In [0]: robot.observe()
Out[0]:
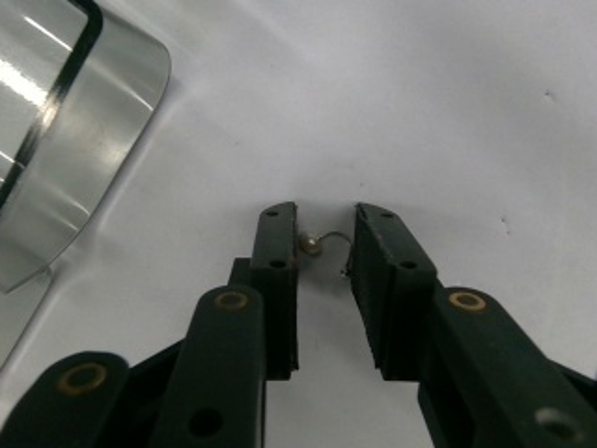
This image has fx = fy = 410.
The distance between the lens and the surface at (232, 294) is 6.9 centimetres.
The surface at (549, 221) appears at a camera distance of 10.6 centimetres.
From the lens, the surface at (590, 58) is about 9.6 centimetres away.
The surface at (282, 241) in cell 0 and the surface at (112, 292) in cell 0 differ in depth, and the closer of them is the surface at (282, 241) in cell 0.
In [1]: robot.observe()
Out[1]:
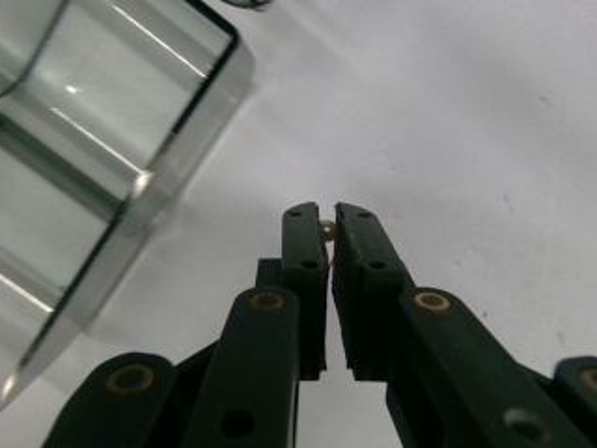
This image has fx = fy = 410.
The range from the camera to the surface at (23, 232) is 14.1 centimetres.
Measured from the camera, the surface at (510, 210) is 13.4 centimetres away.
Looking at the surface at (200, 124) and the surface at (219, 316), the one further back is the surface at (219, 316).
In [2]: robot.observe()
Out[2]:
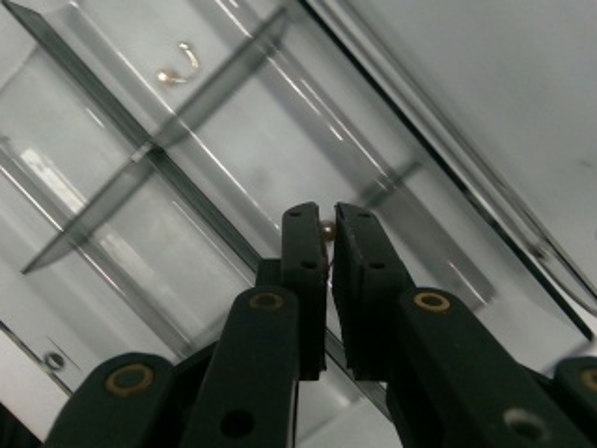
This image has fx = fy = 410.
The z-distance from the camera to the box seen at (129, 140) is 14.5 centimetres.
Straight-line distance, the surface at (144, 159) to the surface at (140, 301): 5.5 centimetres.
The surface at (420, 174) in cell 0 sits 10.3 centimetres from the camera.
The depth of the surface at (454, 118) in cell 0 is 10.0 centimetres.
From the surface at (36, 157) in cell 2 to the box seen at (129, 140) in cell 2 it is 3.7 centimetres.
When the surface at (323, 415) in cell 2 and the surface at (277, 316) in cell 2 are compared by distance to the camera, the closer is the surface at (277, 316) in cell 2.
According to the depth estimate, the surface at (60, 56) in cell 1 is 12.6 centimetres from the camera.
